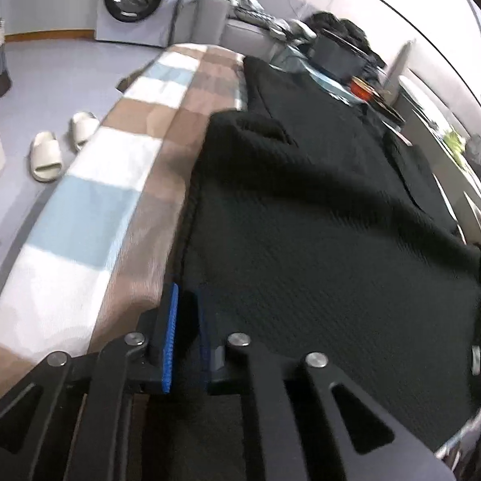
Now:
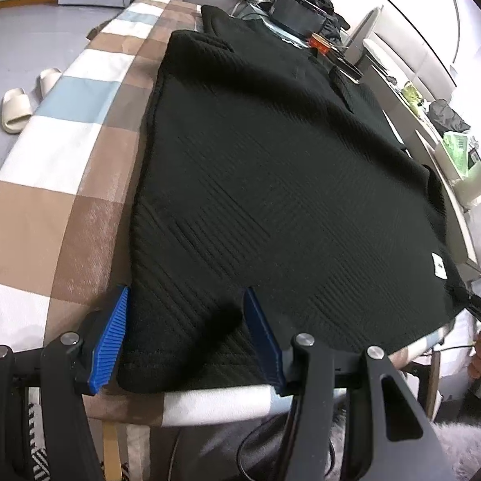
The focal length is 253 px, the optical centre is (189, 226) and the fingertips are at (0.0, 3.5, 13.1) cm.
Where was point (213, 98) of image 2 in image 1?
[261, 213]
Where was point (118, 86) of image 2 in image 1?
[137, 199]
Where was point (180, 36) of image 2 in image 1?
[222, 124]
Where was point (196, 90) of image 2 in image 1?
[240, 200]
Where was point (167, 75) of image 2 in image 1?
[204, 182]
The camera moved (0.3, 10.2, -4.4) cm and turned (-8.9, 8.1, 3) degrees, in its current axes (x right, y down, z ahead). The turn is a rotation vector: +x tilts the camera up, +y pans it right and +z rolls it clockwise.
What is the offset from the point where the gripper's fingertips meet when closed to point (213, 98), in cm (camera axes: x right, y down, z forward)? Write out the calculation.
Match in image 1: (261, 213)
Lens distortion: too large to triangulate
Estimated depth ≈ 24.0 cm
Right of the camera ≈ 2.6 cm
Down from the camera ≈ -13.4 cm
Offset = (right, down, depth) − fingertips = (2.6, -13.4, 24.0) − (0.0, 3.5, 13.1) = (2.6, -16.9, 10.9) cm
Between the fingers? no
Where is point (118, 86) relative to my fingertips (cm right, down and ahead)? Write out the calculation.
Match in image 1: (137, 199)
Lens distortion: too large to triangulate
Estimated depth ≈ 23.7 cm
Right of the camera ≈ -7.7 cm
Down from the camera ≈ -15.1 cm
Offset = (right, down, depth) − fingertips = (-7.7, -15.1, 23.7) − (0.0, 3.5, 13.1) = (-7.7, -18.6, 10.6) cm
Between the fingers? no
